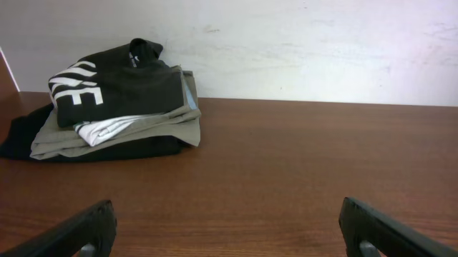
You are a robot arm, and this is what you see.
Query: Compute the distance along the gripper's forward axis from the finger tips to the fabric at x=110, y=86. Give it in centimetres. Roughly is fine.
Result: I'd say 34 centimetres.
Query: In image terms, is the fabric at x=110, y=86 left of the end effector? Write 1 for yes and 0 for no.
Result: 1
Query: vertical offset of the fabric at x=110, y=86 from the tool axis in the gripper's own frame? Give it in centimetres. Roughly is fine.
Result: It's 4 centimetres down in the gripper's frame.
